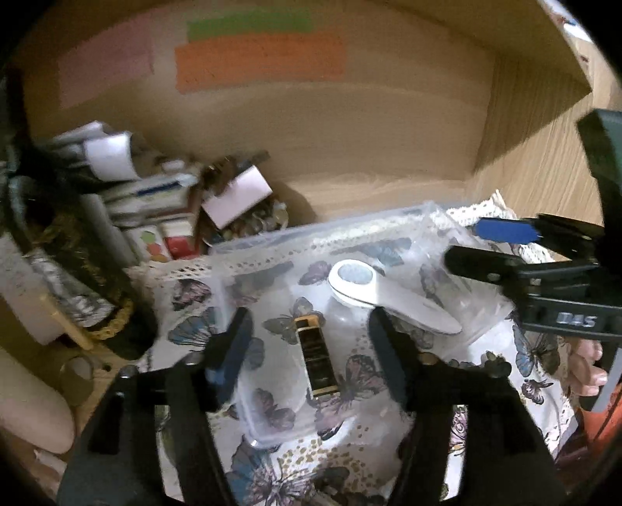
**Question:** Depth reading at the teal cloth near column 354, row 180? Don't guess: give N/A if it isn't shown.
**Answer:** N/A

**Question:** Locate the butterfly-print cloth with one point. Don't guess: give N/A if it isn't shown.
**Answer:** column 186, row 327

